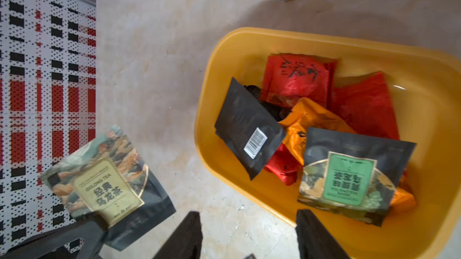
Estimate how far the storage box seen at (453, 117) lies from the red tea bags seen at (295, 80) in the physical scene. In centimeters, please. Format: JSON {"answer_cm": 13.8}
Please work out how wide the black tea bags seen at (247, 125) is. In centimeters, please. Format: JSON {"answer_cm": 9.2}
